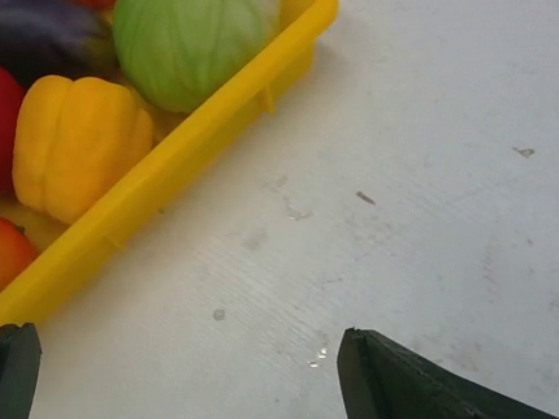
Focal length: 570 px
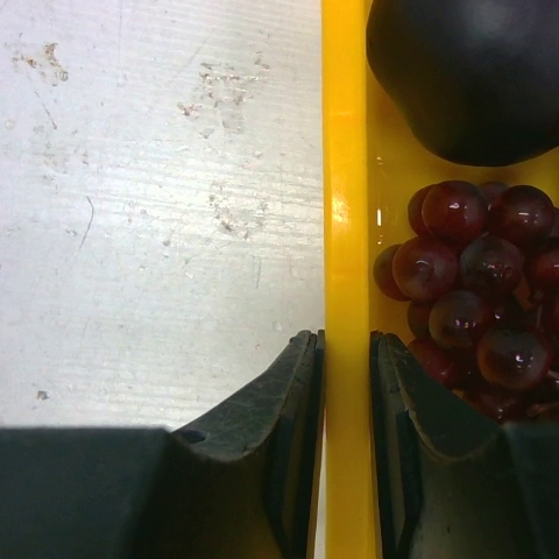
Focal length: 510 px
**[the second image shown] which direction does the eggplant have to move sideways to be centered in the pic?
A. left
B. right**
A

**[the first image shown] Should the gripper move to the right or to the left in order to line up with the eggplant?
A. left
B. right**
A

